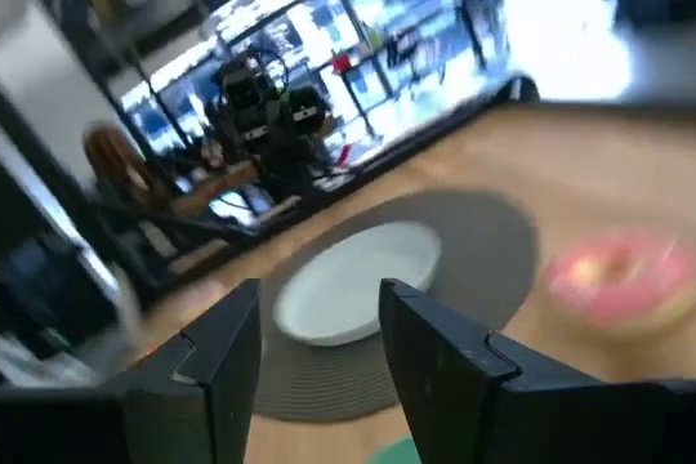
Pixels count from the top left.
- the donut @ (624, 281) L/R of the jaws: Right
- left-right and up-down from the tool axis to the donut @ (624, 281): 22 centimetres right, 8 centimetres down
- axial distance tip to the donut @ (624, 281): 16 centimetres
